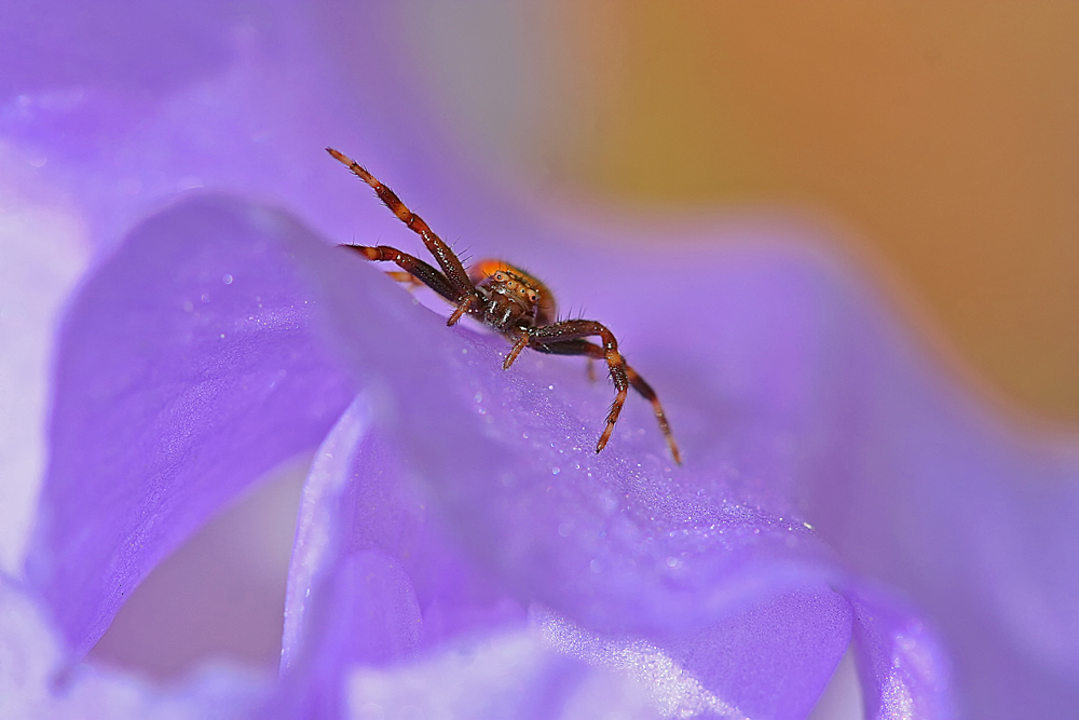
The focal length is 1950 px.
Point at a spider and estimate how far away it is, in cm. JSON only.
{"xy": [507, 303], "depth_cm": 5.4}
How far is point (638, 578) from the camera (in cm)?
3.8
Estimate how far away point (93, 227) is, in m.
0.049
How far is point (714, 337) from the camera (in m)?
0.060
